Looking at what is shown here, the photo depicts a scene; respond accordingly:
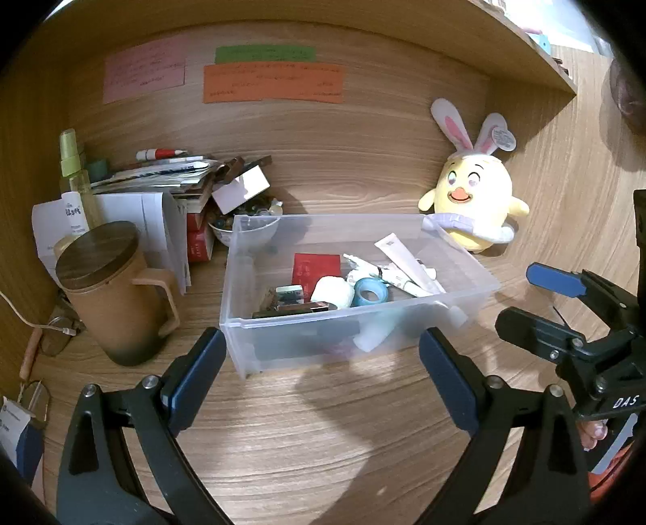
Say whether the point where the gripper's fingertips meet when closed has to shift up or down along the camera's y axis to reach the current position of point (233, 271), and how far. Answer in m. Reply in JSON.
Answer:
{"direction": "up", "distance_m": 0.026}

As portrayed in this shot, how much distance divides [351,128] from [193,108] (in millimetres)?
248

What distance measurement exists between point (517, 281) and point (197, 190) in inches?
19.85

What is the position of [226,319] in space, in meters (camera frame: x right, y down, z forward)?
(-0.063, 0.038, 0.150)

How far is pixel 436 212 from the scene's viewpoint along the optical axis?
0.418m

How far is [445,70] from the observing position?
1.027 ft

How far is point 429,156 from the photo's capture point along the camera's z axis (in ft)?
1.357

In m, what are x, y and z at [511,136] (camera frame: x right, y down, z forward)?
(0.351, -0.231, 0.317)

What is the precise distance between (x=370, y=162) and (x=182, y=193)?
30.1cm

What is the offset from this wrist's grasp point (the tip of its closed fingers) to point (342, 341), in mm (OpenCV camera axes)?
(16, 30, 61)

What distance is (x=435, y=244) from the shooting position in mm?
311

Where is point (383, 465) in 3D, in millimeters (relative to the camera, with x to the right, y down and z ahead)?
(46, 154, 134)

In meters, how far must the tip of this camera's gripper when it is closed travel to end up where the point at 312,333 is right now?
0.046

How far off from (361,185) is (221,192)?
0.240 metres

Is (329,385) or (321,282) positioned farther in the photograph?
(321,282)

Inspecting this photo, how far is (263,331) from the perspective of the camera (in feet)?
0.518

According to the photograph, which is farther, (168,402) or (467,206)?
(467,206)

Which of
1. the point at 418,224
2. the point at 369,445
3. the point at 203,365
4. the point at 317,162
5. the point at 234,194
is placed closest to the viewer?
the point at 203,365

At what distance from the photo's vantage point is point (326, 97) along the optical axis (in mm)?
318

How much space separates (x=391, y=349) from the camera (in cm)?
22.6

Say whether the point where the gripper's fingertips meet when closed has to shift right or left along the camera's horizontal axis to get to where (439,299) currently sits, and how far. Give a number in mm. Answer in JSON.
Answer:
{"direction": "right", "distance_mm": 97}

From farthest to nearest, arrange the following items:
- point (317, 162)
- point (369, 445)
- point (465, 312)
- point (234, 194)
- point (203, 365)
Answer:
point (317, 162)
point (234, 194)
point (465, 312)
point (369, 445)
point (203, 365)

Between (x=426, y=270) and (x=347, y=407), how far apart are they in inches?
7.67

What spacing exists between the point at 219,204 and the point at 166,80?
0.220 m

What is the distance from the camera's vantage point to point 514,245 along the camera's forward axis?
37.1 cm

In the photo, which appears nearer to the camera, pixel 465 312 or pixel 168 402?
pixel 168 402

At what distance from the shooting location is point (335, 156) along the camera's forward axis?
0.378 meters
